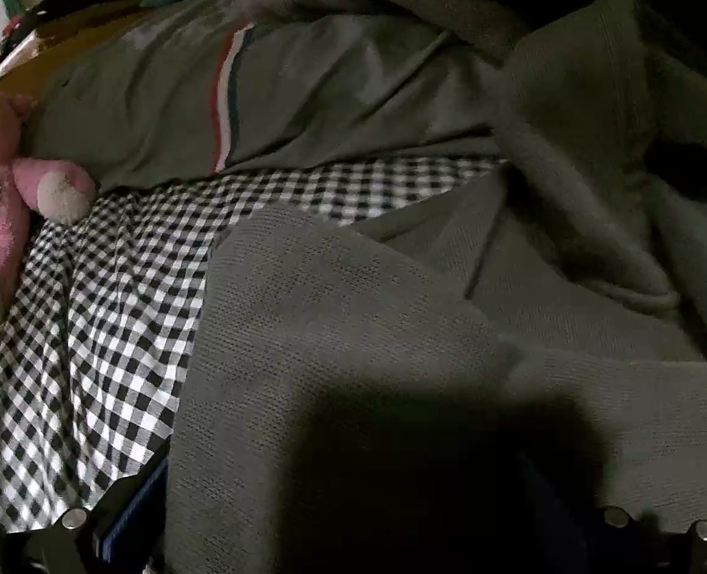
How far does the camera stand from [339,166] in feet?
0.886

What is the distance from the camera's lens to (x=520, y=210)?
0.180 m

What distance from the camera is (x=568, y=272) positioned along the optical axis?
162 mm

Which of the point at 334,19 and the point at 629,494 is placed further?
the point at 334,19

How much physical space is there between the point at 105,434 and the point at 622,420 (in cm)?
21.2

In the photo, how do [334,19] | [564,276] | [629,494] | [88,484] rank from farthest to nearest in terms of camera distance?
[334,19]
[564,276]
[88,484]
[629,494]

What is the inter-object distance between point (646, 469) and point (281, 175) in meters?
0.282

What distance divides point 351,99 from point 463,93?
0.086 metres

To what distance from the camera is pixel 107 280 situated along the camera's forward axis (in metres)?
0.212

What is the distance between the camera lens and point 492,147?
25.5 cm

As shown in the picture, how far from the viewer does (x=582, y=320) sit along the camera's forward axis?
0.136 m

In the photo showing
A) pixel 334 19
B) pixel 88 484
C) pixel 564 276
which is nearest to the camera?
pixel 88 484

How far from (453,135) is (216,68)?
0.721 feet

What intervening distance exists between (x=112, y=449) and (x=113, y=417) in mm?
17

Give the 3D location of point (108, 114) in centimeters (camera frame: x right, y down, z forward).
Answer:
(-25.6, -19.5, 30.2)

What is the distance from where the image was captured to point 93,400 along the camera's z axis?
145mm

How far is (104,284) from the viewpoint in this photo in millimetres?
210

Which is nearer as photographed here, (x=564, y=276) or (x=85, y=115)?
(x=564, y=276)

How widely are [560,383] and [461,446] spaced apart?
0.140ft

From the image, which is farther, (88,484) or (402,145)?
(402,145)

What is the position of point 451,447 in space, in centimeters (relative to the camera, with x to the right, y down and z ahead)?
(3.2, 5.0, 10.7)

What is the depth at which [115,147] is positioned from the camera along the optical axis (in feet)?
0.999

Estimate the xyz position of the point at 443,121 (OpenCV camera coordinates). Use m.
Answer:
(0.068, -0.128, 0.258)
